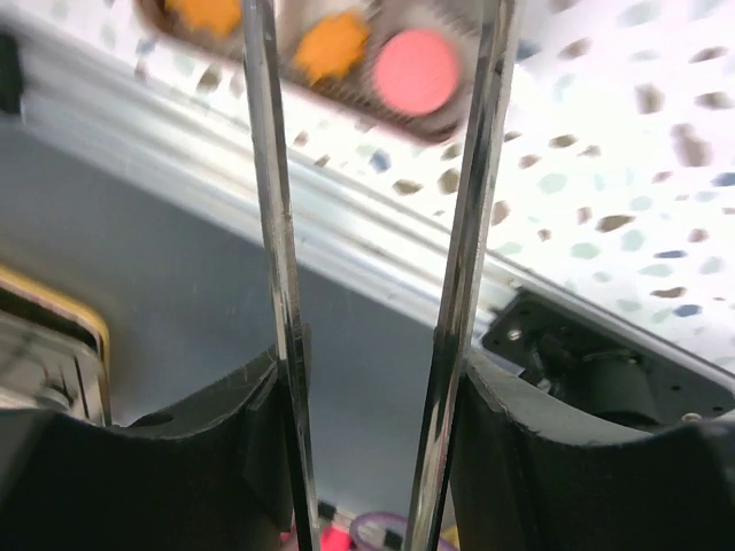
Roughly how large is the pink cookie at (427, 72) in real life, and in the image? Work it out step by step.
Physical size: about 4.8 cm
Opposite edges: (373, 72), (459, 72)
Apparent size = 459 - 373 = 86 px
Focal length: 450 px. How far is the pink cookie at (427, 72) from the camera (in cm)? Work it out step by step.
Distance from the camera = focal length * physical size / apparent size = 450 * 4.8 / 86 = 25.1 cm
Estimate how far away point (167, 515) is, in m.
0.053
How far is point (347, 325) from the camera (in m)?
0.416
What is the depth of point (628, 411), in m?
0.314
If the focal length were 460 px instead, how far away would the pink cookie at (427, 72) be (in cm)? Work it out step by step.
Distance from the camera = focal length * physical size / apparent size = 460 * 4.8 / 86 = 25.7 cm
